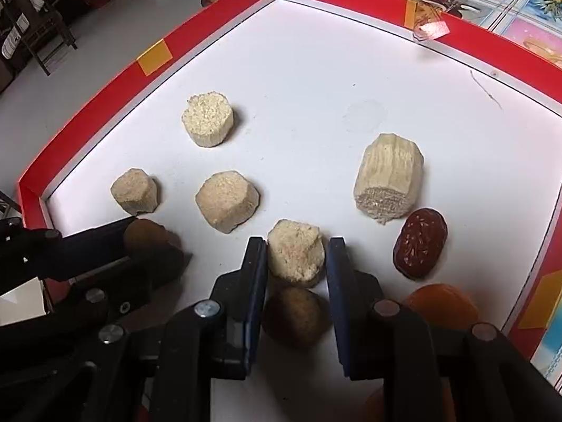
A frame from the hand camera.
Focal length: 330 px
Question: What is the true length of the pale rough chunk at (388, 180), not its size in pixels, in inches?
Answer: ~1.4 in

Question: how far away is the dark red date from the camera in this shot
Answer in inches.
Answer: ~4.4 in

Question: Let me know the depth of the pale rough chunk at (388, 180). Answer in inches.
Answer: ~4.6 in

